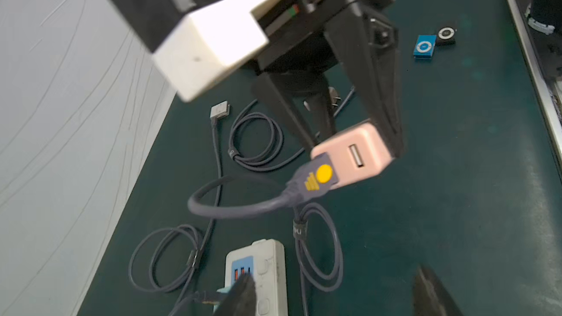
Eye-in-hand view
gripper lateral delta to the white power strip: Left by 3.2 inches
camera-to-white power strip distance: 14.8 inches
